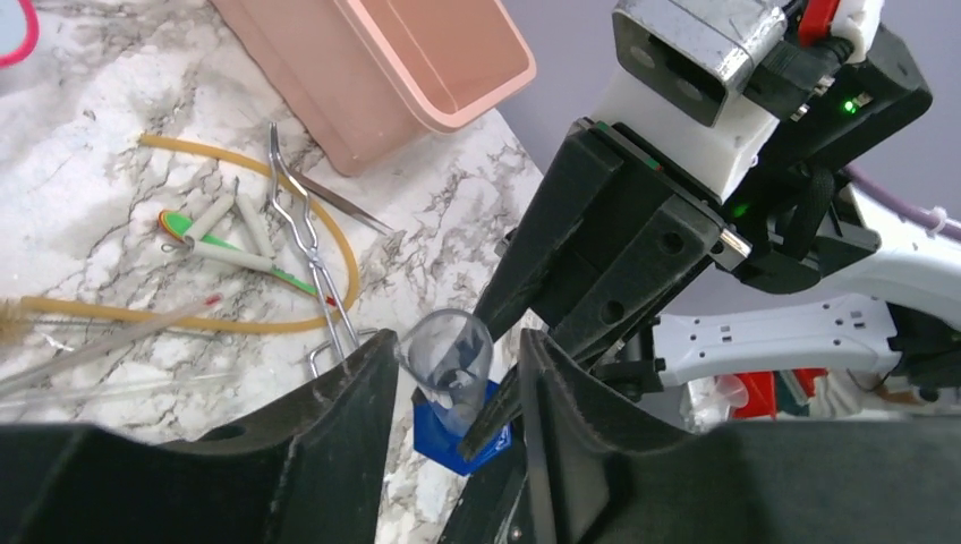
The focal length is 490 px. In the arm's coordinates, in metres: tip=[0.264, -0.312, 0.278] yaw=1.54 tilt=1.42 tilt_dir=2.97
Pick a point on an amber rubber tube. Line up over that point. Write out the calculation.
Amber rubber tube: at (41, 305)
Spot straight below the gripper: (193, 447)
Gap right in the picture ~ -0.100 m
Gap up in the picture ~ 0.067 m
Picture right, in the arm's axes = (cos(yaw), sin(yaw)) = (cos(1.54), sin(1.54)) = (0.031, 1.000)
Picture up, in the arm's axes = (-sin(yaw), cos(yaw)) = (-1.000, 0.031)
Move = gap right * picture right + gap up * picture up = -0.100 * (0.031, 1.000) + 0.067 * (-1.000, 0.031) = (-0.070, -0.098) m
Goal = tip + move = (0.264, -0.312) + (-0.070, -0.098) = (0.194, -0.410) m
Distance to move = sqrt((-0.070)**2 + (-0.098)**2) = 0.120 m
Lined up before moving (within 0.02 m)? 0.120 >= 0.02, so no
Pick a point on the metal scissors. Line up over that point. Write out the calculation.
Metal scissors: at (308, 244)
Spot straight below the gripper: (193, 447)
Gap right in the picture ~ 0.047 m
Gap up in the picture ~ 0.172 m
Picture right, in the arm's axes = (cos(yaw), sin(yaw)) = (cos(1.54), sin(1.54)) = (0.031, 1.000)
Picture up, in the arm's axes = (-sin(yaw), cos(yaw)) = (-1.000, 0.031)
Move = gap right * picture right + gap up * picture up = 0.047 * (0.031, 1.000) + 0.172 * (-1.000, 0.031) = (-0.171, 0.052) m
Goal = tip + move = (0.264, -0.312) + (-0.171, 0.052) = (0.093, -0.260) m
Distance to move = sqrt((-0.171)**2 + 0.052**2) = 0.179 m
Lined up before moving (within 0.02 m)? 0.179 >= 0.02, so no
